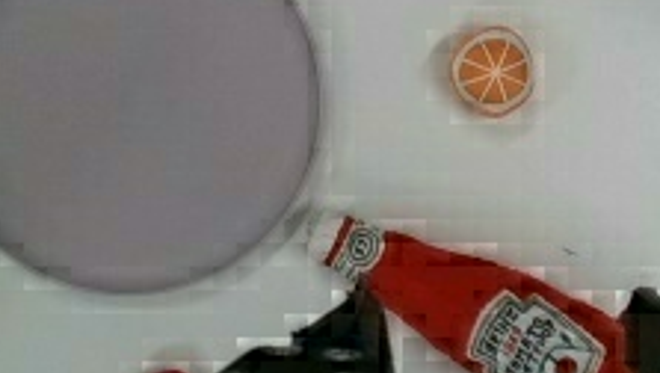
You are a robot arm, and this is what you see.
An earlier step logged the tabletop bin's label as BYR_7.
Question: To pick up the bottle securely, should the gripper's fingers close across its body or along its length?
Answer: Across

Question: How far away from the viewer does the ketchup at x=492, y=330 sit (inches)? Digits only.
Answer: 21.9

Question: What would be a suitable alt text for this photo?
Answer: A robot gripper reaches towards a red bottle lying on a white surface near a citrus slice and a round grey disc.

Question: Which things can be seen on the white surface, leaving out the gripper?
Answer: A round grey disc, an orange slice, a red ketchup bottle and a bit of something red at the bottom edge.

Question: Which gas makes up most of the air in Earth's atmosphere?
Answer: Nitrogen

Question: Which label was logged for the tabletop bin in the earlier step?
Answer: BYR_7

